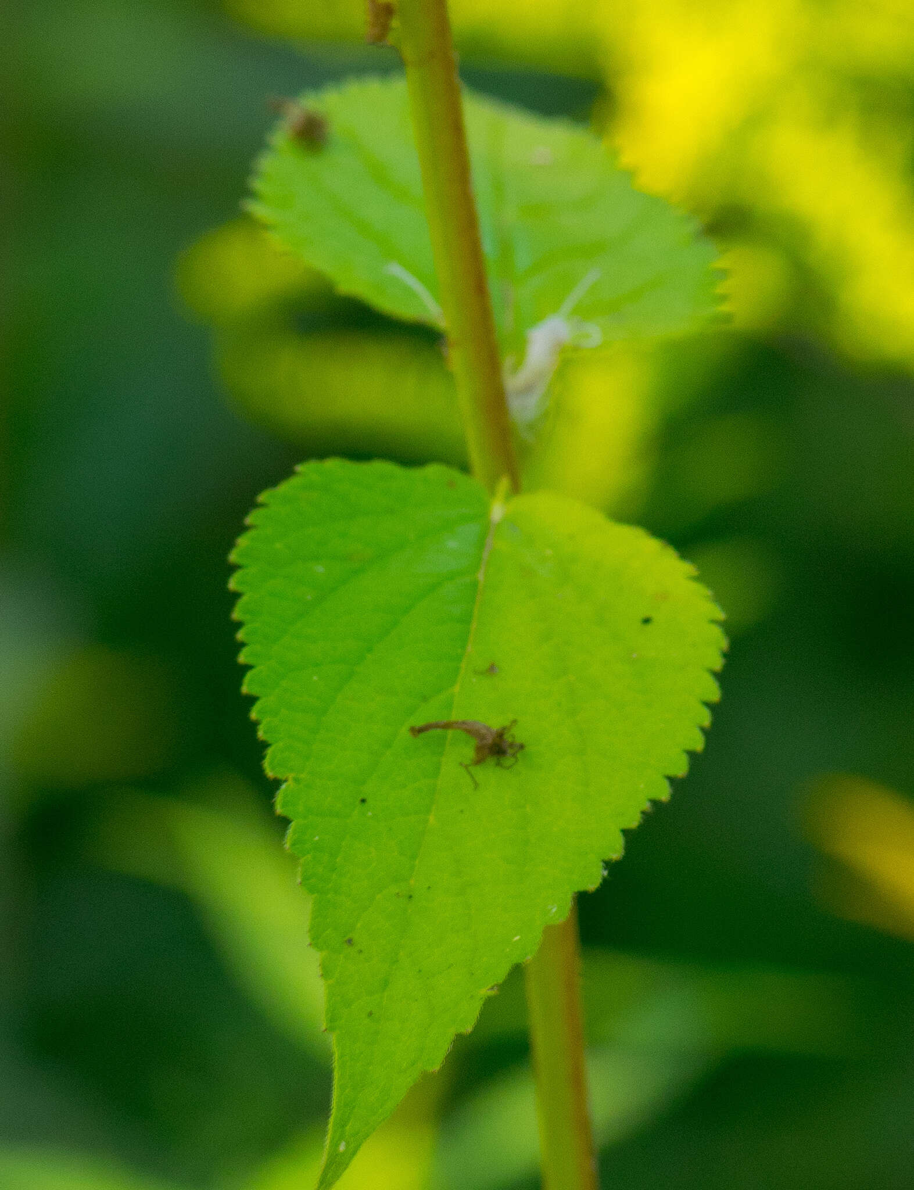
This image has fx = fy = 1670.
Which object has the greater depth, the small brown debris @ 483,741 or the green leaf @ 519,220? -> green leaf
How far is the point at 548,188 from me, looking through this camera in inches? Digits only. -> 8.2
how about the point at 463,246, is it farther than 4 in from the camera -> Yes.
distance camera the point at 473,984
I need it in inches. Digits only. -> 5.4
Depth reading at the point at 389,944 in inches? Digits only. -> 5.5
